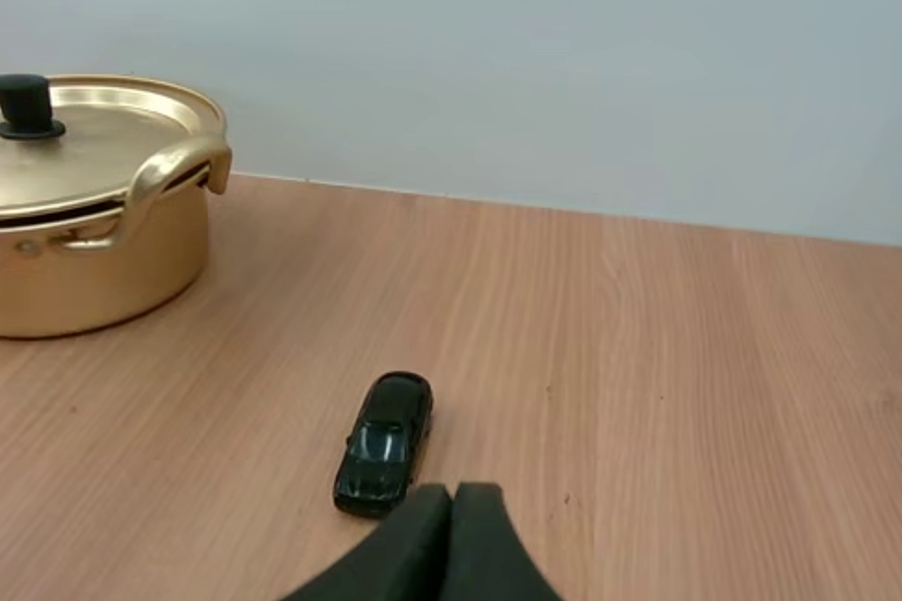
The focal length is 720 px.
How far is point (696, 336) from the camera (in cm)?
37.8
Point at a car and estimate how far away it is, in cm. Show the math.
Pixel: (385, 444)
Edge pixels: (350, 433), (417, 455)
Size in pixels = sqrt((417 - 350)^2 + (455 - 433)^2) = 71 px
Real size ≈ 2.8 cm
Distance from the camera = focal length * real size / size in pixels = 720 * 2.8 / 71 = 28.4 cm
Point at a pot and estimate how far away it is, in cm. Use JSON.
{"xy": [62, 221], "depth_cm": 29.2}
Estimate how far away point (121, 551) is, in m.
0.247
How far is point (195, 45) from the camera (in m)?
0.445
